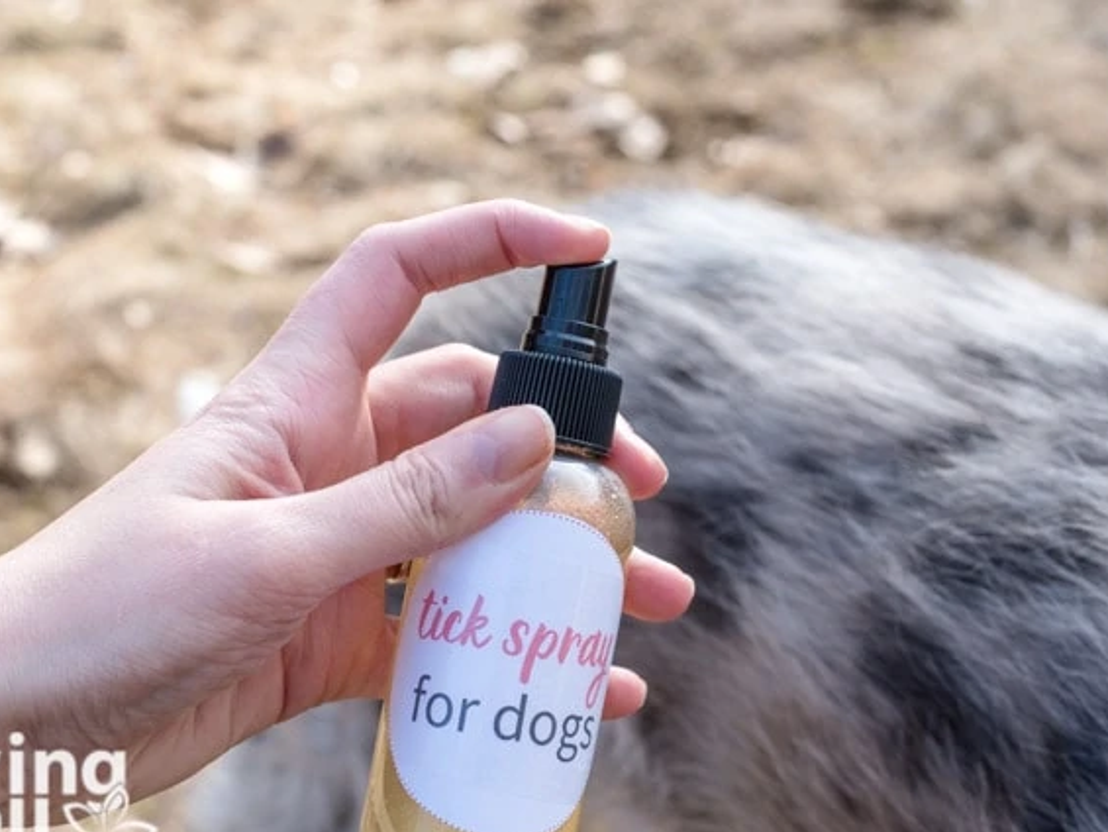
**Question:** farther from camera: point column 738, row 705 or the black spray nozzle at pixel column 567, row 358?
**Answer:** point column 738, row 705

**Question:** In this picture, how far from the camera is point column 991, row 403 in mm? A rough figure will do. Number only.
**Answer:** 584

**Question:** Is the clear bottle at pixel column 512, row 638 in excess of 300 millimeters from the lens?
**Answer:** Yes.

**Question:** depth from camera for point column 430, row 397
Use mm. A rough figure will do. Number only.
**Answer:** 553

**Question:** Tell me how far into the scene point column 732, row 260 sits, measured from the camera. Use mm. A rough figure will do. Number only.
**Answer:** 645

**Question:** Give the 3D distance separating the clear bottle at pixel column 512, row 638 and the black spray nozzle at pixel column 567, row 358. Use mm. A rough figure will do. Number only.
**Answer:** 63

